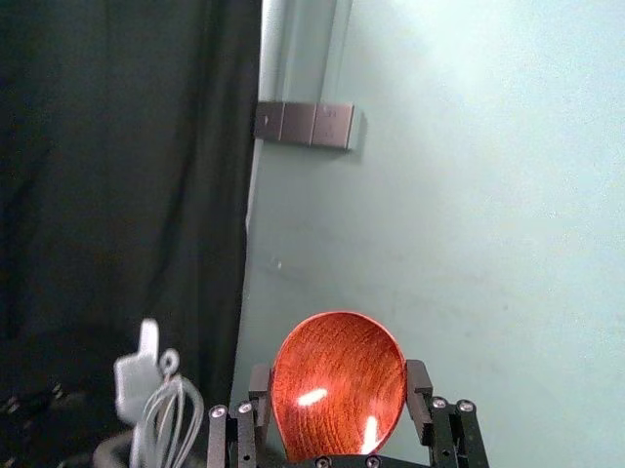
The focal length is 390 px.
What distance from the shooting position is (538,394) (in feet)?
2.11

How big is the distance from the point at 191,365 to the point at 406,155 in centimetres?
77.5

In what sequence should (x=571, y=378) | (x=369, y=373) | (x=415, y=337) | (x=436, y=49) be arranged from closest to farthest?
(x=369, y=373) → (x=571, y=378) → (x=436, y=49) → (x=415, y=337)

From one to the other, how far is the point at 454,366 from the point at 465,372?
0.02 meters

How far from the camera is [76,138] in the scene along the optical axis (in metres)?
0.74

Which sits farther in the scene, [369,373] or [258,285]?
[258,285]

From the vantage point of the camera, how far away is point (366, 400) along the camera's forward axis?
0.16 metres

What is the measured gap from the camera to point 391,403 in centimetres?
15.4

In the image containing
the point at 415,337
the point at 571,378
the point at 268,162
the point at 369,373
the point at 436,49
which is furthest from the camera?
the point at 268,162

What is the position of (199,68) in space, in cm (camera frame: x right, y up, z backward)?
(-24.5, 36.4, -83.6)

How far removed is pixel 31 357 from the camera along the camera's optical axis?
0.72m

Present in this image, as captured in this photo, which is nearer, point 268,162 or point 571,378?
point 571,378

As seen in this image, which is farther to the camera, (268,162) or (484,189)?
(268,162)

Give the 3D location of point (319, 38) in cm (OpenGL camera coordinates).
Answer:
(1.8, 43.2, -83.9)

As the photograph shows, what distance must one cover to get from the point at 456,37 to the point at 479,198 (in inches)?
11.38

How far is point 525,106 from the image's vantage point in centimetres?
62.5

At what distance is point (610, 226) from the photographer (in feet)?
1.88

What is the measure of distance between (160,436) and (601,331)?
634 mm

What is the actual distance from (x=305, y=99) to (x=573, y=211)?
57.9cm

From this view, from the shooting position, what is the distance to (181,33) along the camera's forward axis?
0.79m

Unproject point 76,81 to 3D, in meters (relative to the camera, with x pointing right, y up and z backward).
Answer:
(-0.438, 0.286, -0.709)

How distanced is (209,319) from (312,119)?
0.57 m

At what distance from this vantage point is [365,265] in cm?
82.0
